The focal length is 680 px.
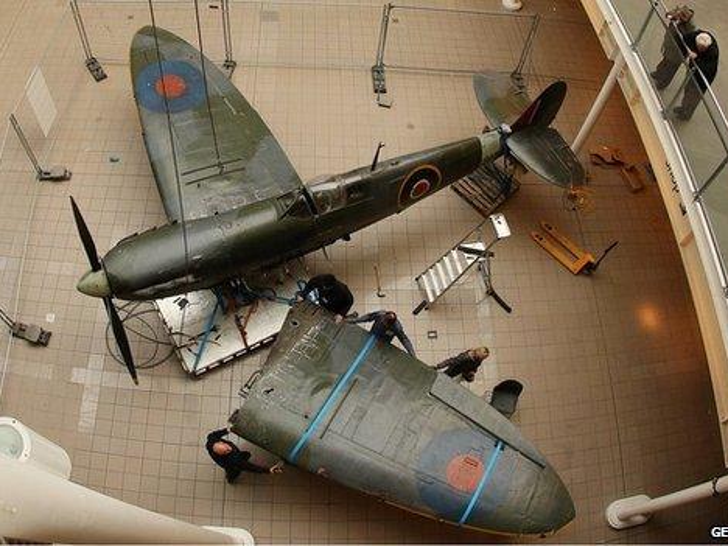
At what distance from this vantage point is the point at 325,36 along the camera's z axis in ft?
43.0

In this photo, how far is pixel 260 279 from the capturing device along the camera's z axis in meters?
9.85

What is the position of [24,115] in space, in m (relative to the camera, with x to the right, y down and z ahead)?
(-5.47, -2.53, 10.76)

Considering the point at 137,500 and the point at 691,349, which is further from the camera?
the point at 691,349

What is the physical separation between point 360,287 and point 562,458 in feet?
12.0

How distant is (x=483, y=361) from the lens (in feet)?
31.8

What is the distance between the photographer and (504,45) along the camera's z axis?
43.7ft

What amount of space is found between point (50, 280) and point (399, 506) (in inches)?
235

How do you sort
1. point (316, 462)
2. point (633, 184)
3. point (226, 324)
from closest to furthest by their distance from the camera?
point (316, 462), point (226, 324), point (633, 184)

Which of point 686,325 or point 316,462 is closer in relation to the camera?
point 316,462

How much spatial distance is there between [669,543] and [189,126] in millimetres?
8633

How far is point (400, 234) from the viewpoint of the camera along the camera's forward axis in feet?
35.6

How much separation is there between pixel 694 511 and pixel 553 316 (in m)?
3.10

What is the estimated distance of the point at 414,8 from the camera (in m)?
13.5

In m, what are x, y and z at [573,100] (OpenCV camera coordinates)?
(3.83, -3.17, 12.71)

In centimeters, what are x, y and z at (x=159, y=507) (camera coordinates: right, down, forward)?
(-258, 296, 850)

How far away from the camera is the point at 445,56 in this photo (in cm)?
1302

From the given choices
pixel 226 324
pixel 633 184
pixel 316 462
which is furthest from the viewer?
pixel 633 184

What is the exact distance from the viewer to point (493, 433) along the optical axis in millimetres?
7964

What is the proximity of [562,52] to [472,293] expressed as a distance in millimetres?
5962

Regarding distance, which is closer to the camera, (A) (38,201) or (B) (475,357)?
(B) (475,357)

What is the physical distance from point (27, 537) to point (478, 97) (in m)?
9.08

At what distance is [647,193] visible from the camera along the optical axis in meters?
11.6
